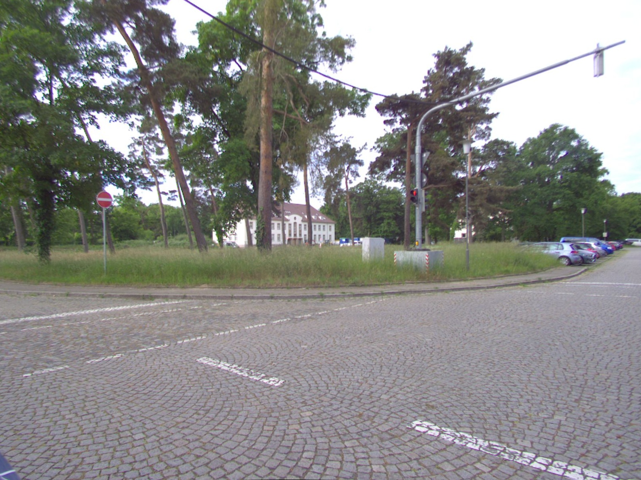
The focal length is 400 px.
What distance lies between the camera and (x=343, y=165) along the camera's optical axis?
50.0 feet

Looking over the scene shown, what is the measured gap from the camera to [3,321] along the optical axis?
25.5 ft

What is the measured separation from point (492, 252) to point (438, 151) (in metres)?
10.7

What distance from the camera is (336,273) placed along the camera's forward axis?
14040 mm

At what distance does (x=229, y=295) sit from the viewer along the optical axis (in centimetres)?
1172

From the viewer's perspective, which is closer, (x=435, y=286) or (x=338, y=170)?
(x=435, y=286)

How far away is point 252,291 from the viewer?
41.5 ft

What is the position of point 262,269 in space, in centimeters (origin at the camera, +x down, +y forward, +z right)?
(99, 1381, -204)

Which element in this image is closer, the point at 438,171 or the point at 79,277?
the point at 79,277

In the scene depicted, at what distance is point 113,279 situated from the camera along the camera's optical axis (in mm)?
13667

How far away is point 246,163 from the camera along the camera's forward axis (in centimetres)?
2128

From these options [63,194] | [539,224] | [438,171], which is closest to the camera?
[63,194]

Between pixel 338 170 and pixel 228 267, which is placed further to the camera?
pixel 338 170

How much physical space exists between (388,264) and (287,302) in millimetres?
5303

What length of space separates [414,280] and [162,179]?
5383cm

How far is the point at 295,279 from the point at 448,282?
5713 millimetres

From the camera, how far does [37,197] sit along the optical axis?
16.7 meters

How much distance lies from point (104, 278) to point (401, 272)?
35.3 ft

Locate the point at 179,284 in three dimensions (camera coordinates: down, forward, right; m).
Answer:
(1.46, 13.11, -4.74)

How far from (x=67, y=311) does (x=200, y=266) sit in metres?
5.14

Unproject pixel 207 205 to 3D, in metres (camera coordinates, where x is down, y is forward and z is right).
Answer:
(-5.86, 67.53, -19.49)

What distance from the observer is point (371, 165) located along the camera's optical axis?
32.4 meters

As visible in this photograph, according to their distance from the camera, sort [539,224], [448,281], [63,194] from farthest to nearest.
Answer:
[539,224] → [63,194] → [448,281]
